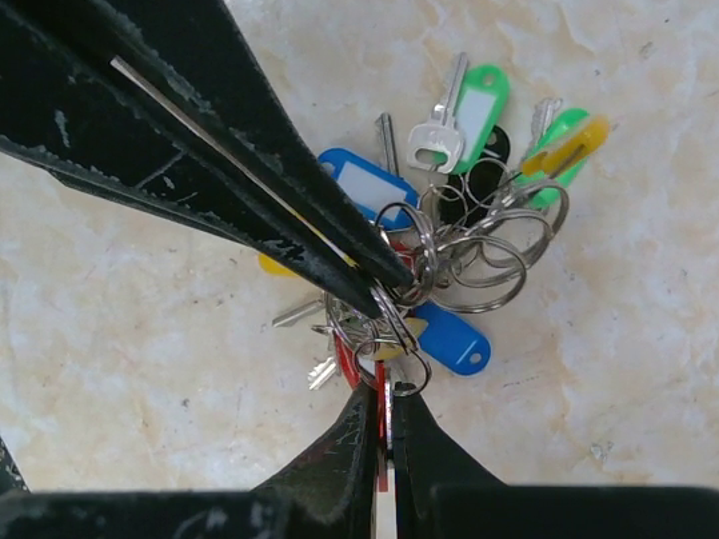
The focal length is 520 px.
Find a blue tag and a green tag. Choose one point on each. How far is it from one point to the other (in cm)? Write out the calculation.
Blue tag: at (448, 339), depth ≈ 23.3 cm
Green tag: at (483, 92), depth ≈ 22.6 cm
Difference across the image ≈ 10.8 cm
Depth difference = 23.3 − 22.6 = 0.7 cm
Distance = √(difference across the image² + depth difference²) = √(10.8² + 0.7²) = 10.8 cm
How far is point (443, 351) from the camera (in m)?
0.234
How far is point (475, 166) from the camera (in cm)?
22.9
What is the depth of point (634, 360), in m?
0.256
